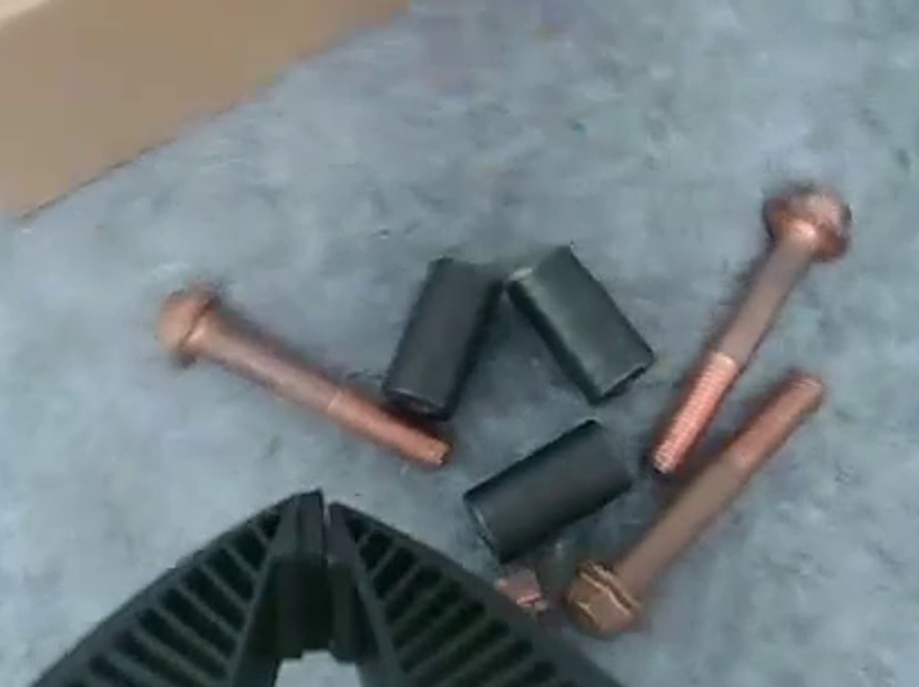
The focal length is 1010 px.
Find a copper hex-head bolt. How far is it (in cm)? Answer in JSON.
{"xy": [607, 593], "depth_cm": 21.1}
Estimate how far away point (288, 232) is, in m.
0.258
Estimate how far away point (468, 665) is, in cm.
9.5
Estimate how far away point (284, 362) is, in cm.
23.7
